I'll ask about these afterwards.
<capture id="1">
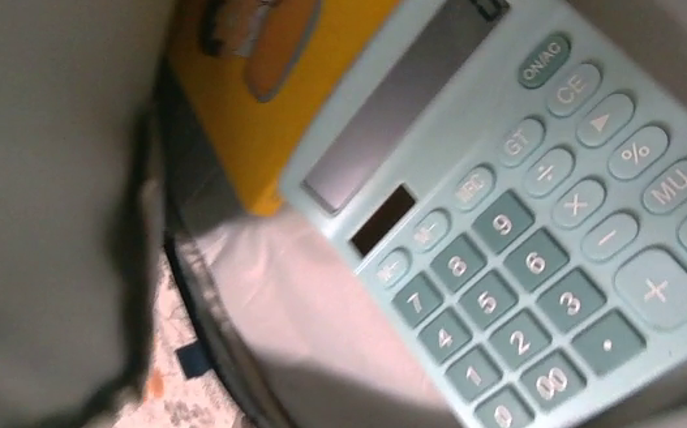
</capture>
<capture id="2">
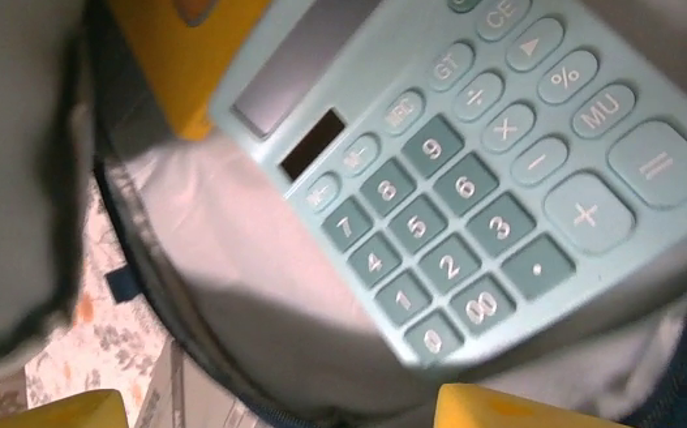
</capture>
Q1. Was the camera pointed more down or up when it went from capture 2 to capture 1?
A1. Up

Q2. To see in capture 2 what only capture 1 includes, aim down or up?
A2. Up

